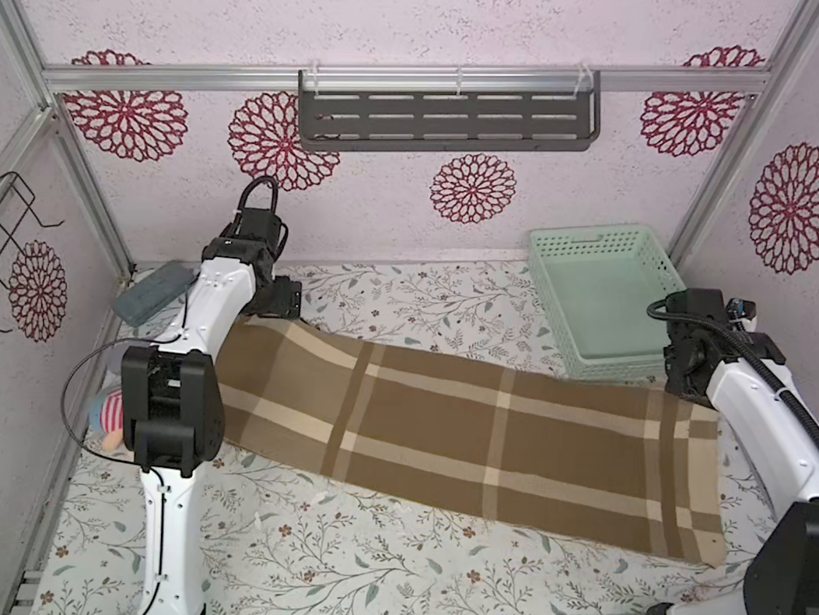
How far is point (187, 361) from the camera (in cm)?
59.9
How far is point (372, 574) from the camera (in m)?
0.842
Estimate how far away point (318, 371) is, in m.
1.038
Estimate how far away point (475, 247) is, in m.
1.271
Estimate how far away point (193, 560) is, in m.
0.669
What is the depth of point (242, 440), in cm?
94.5
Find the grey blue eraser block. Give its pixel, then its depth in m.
(147, 296), 1.147 m
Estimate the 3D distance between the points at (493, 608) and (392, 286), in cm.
63.3
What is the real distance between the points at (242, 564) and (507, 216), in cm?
82.3
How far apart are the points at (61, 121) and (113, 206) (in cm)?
21.1
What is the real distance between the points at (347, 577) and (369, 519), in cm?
9.0
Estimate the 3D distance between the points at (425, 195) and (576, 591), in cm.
74.2
